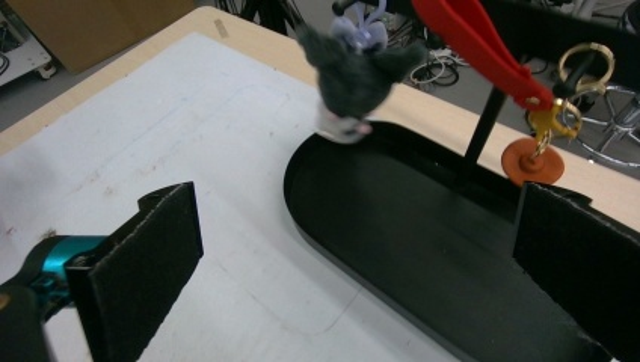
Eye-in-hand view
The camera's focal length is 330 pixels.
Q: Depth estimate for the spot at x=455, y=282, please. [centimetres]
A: 27.9
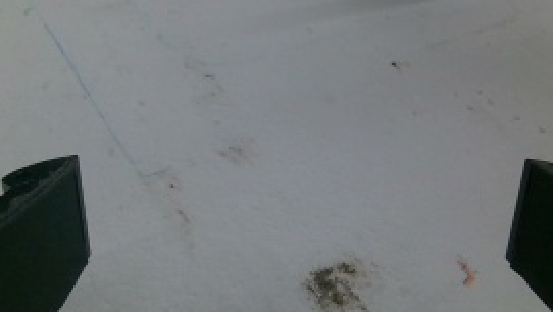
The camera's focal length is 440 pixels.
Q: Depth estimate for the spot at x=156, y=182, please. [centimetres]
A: 18.3
